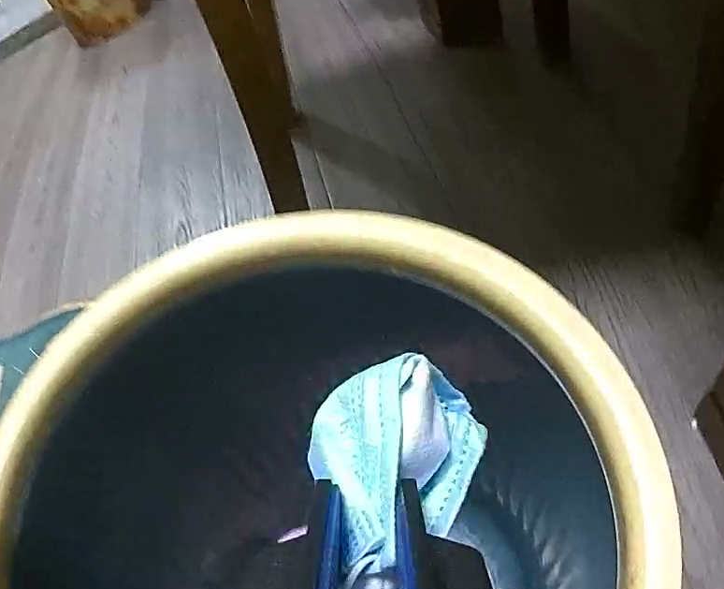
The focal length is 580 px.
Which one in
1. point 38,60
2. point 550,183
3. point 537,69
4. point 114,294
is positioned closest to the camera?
point 114,294

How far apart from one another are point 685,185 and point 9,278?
82.1 centimetres

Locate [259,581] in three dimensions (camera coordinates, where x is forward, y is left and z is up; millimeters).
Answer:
(81, 16, -44)

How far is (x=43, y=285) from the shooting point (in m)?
0.67

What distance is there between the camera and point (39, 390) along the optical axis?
213 mm

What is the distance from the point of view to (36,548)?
7.75 inches

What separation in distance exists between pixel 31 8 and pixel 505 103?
5.826 feet

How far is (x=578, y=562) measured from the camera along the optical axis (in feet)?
0.55

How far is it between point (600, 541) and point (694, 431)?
0.30 metres

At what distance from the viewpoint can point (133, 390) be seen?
0.800 feet

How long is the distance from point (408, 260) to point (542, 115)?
506 mm

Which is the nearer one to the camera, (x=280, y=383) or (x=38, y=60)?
(x=280, y=383)

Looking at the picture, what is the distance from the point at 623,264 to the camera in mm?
497

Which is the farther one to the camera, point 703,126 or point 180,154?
point 180,154

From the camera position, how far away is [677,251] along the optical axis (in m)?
0.49

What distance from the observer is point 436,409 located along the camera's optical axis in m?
0.13

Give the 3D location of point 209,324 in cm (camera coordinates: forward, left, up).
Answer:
(24.9, 6.7, -1.2)

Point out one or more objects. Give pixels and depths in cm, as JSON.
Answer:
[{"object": "blue mask", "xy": [398, 429], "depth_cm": 12.1}, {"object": "bin", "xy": [642, 499], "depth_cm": 14.3}]
